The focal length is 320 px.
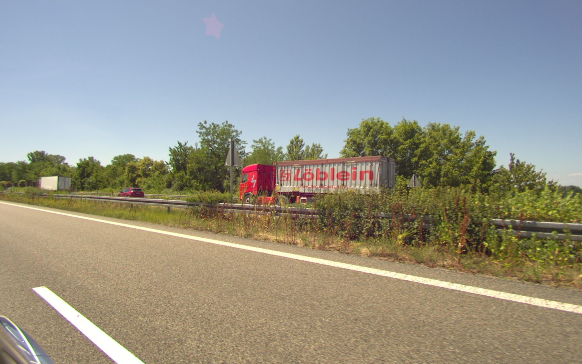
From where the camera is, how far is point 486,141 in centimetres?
3005

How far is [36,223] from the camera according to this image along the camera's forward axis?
12893 mm

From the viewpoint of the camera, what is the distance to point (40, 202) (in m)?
25.7

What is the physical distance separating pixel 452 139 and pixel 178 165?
45095mm

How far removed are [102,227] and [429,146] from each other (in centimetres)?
2784

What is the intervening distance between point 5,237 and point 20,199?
93.0 feet

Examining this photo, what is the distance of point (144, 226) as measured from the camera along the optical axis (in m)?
11.3

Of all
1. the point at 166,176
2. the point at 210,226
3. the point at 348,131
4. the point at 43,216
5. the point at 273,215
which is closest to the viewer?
the point at 273,215

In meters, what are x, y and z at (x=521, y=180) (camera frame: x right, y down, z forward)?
(18.53, -0.11, 26.52)

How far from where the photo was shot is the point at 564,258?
5.55m

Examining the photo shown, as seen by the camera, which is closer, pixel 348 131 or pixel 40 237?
pixel 40 237

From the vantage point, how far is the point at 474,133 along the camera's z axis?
30.2 m

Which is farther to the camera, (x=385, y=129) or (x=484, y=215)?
(x=385, y=129)

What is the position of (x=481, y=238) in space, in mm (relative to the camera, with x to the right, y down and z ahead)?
(3685, 1058, 6370)

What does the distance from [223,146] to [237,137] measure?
131 inches

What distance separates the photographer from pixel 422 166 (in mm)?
21578

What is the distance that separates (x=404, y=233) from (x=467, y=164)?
82.0 ft

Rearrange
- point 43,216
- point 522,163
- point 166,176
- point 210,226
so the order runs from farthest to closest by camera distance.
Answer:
point 166,176 → point 522,163 → point 43,216 → point 210,226

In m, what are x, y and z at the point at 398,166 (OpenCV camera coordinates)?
(6.58, -0.89, 20.03)

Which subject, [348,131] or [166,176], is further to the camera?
[166,176]

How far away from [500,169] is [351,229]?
27520 millimetres

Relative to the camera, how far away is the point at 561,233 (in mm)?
5721

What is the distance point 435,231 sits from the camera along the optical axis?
747 centimetres
